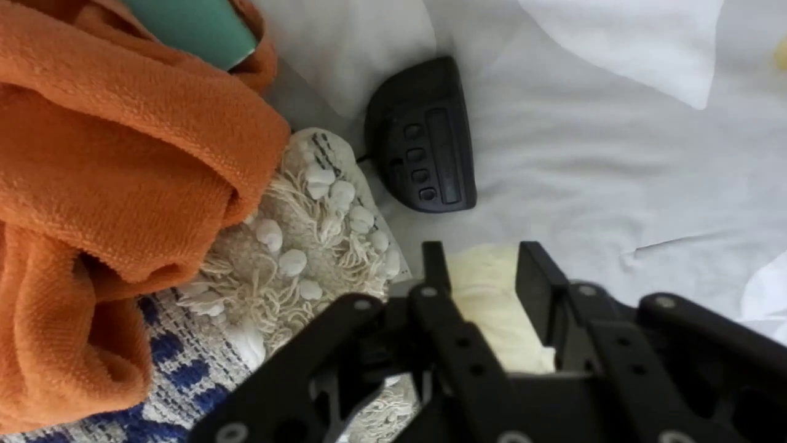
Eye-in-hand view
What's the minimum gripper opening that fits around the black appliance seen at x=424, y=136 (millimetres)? To grasp the black appliance seen at x=424, y=136, the gripper must open about 65 millimetres.
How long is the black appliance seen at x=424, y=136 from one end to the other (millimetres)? End to end, the black appliance seen at x=424, y=136 spans about 93 millimetres.
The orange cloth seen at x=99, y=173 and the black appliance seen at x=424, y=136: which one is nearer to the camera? Looking at the orange cloth seen at x=99, y=173 and the black appliance seen at x=424, y=136, what sits nearer the lens is the orange cloth.
